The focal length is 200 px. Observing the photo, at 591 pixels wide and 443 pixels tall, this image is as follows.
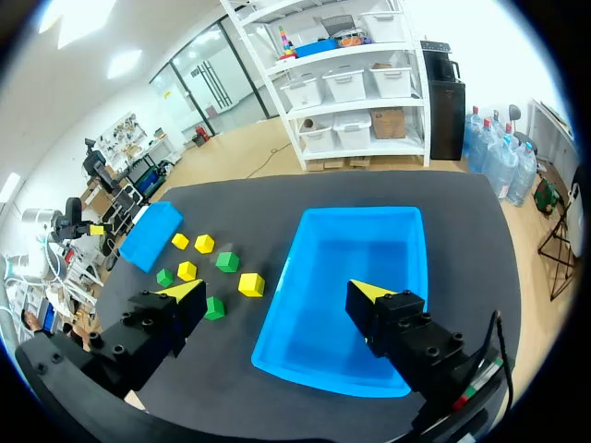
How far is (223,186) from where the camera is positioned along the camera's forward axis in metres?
0.615

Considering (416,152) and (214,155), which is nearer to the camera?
(416,152)

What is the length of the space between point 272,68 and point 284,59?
111 millimetres

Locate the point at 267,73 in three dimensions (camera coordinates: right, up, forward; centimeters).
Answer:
(-11.8, 101.7, 111.9)

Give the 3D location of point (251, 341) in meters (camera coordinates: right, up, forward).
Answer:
(-0.050, -0.194, 0.255)

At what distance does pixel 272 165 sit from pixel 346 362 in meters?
2.064

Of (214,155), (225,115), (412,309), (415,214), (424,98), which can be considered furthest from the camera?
(225,115)

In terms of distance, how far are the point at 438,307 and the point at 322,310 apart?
0.169m

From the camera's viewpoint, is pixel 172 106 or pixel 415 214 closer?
pixel 415 214

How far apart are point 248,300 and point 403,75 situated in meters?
1.411

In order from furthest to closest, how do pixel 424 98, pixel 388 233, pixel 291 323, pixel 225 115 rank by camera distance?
pixel 225 115 > pixel 424 98 > pixel 388 233 > pixel 291 323

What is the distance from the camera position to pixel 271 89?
1279 millimetres

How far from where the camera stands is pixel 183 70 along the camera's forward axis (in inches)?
113.47

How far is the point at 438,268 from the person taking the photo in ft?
0.704

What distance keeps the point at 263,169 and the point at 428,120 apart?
1.705m

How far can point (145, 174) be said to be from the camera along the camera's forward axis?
3.604m

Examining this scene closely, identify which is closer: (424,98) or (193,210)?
(193,210)

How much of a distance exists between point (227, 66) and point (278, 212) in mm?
3736

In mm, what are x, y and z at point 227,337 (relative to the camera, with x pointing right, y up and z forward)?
(-94, -203, 270)

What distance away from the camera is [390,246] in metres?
0.269

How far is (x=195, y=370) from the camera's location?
0.237 meters

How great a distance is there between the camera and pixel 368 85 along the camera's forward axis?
1.165m

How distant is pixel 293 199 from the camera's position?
43.8 cm
